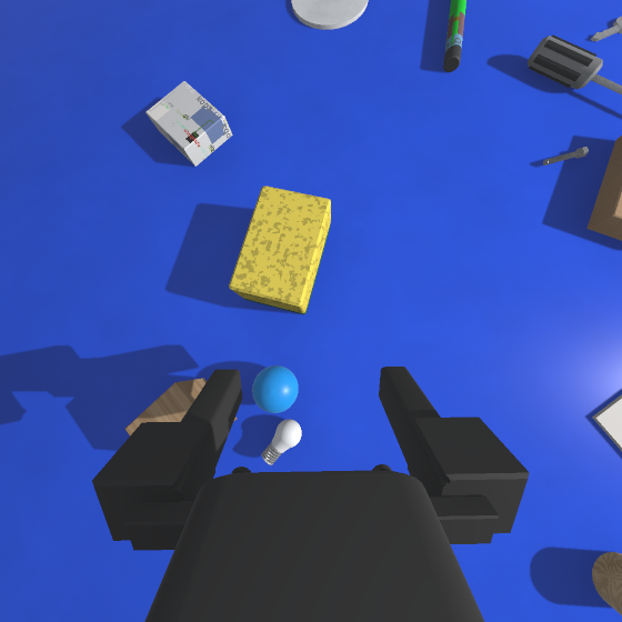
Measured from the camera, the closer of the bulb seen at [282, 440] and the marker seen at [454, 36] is the bulb.
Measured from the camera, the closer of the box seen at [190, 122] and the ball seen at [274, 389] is the ball.
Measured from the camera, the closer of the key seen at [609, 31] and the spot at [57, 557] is the spot at [57, 557].
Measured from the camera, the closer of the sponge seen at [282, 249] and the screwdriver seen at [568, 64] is the sponge.
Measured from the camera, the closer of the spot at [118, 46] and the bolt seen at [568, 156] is the bolt seen at [568, 156].
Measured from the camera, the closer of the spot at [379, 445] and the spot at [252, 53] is the spot at [379, 445].
